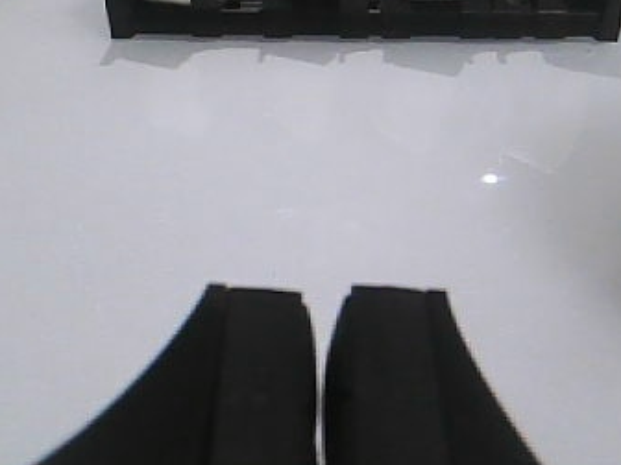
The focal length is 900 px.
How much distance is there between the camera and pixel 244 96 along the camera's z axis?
645 millimetres

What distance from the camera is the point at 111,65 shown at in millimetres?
684

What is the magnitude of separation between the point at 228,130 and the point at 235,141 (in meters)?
0.016

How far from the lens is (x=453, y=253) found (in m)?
0.506

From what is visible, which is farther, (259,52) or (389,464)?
(259,52)

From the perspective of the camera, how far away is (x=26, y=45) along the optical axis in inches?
28.13

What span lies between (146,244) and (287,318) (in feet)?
1.380

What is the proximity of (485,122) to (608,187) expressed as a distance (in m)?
0.099

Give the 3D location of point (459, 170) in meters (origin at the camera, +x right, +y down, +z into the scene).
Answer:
(0.093, -0.039, 0.566)

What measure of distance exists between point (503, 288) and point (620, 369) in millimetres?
73

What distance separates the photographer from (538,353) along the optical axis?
17.56 inches

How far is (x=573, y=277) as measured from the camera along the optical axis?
1.596 ft

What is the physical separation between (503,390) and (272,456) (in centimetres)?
36.3

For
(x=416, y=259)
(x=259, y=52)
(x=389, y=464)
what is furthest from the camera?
(x=259, y=52)

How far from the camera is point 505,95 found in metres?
0.633

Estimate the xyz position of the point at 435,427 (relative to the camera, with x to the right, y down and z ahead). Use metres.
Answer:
(0.012, 0.019, 0.090)

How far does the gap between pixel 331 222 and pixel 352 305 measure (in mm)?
417

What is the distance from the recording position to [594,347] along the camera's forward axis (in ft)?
1.470

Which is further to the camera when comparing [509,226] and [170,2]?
[170,2]

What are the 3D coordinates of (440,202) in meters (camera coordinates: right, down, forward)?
(0.078, -0.018, 0.541)

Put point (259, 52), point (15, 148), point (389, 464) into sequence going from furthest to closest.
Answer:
point (259, 52) > point (15, 148) > point (389, 464)

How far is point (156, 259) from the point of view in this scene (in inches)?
20.07
